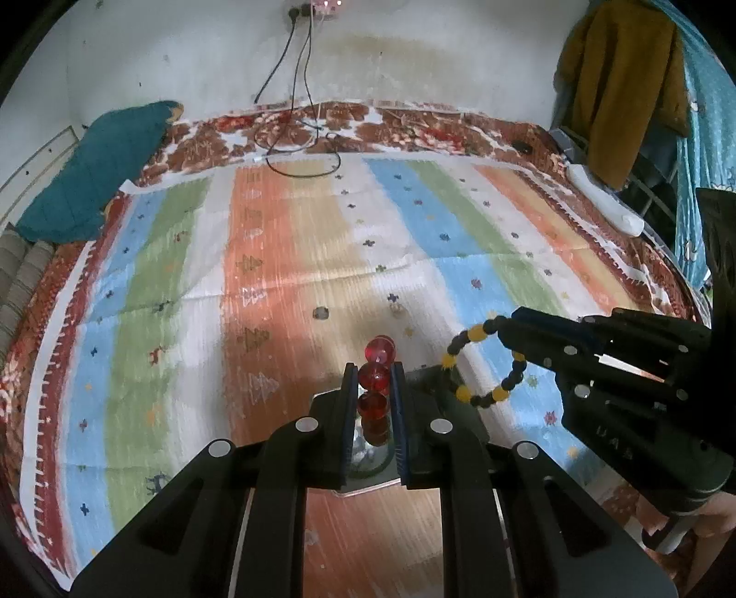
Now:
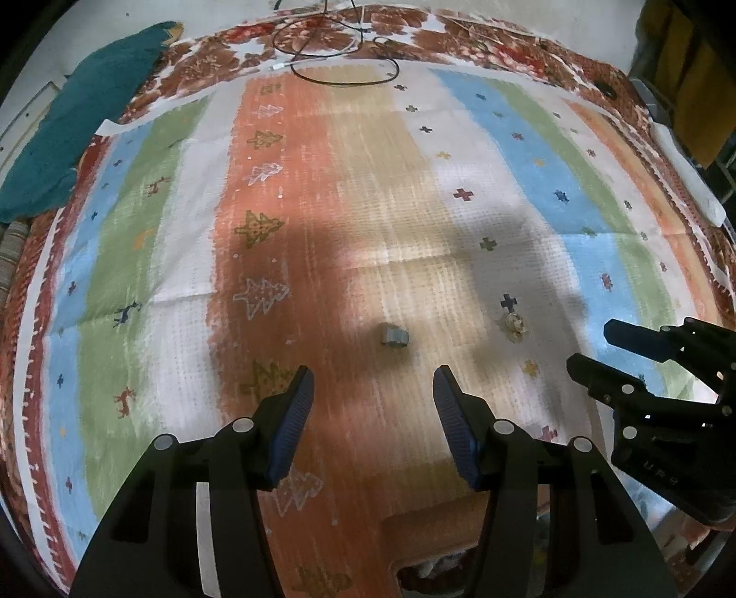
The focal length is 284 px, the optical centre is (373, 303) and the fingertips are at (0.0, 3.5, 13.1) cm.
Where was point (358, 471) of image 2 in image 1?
[300, 380]
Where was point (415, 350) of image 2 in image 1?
[333, 322]
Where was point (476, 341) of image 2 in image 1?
[371, 318]
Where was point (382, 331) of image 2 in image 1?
[315, 312]
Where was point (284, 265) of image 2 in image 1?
[263, 282]
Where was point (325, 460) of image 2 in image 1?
[282, 374]
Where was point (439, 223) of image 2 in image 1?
[351, 260]
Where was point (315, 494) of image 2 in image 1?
[274, 390]
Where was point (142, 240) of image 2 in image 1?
[172, 267]
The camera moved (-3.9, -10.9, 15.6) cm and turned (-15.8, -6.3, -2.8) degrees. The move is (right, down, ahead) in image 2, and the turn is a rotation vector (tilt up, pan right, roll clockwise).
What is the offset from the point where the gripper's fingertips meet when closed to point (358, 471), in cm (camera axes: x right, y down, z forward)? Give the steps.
Match in image 1: (300, 380)
Lens distortion: too large to triangulate
Estimated depth ≈ 15.7 cm
Right of the camera ≈ -0.9 cm
Down from the camera ≈ 10.6 cm
Offset = (right, down, depth) − fingertips = (-0.9, 10.6, 15.7) − (0.0, 3.5, 13.1) = (-0.9, 7.1, 2.6) cm
Would the fingertips close on that exact spot? no
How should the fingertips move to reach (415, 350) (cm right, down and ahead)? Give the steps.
Match in image 1: (333, 322)
Lens distortion: small
Without the rotation = (333, 322) rotated by (15.8, 6.3, 2.8) degrees = (365, 242)
Shift in y = 242 − 350 = -108 px
Pixels from centre = 242 − 303 = -61 px
Depth = (focal length × move down − pixels from centre × move ahead) / shift = (284 × (-10.9) − (-61) × 15.6) / (-108) = (-3095.6 − (-951.6)) / (-108) = -2144 / (-108) = 19.9 cm
Right of the camera = (x − centre x) × depth / focal length = (415 − 373) × 19.9 / 284 = 2.9 cm
Down from the camera = (y − centre y) × depth / focal length = (350 − 303) × 19.9 / 284 = 3.3 cm
Offset = (right, down, depth) − fingertips = (2.9, 3.3, 19.9) − (0.0, 3.5, 13.1) = (2.9, -0.2, 6.8) cm
Would the fingertips close on that exact spot? no
